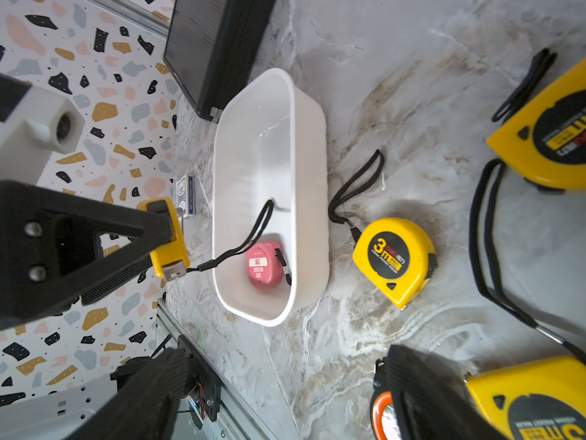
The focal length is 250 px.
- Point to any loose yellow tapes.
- (393, 259)
